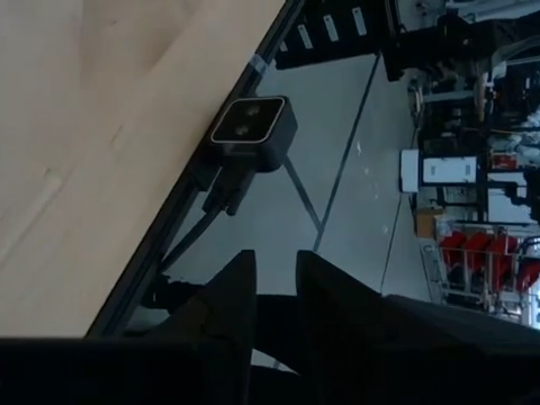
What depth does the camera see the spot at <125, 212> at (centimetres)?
~20.9 centimetres.

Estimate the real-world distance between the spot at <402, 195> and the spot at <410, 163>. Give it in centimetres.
~40.0 centimetres.

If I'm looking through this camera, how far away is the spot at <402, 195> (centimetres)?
~435.6 centimetres.

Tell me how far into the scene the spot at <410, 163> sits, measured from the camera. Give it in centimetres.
~415.5 centimetres.

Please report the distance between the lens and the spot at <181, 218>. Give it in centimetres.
~23.5 centimetres.

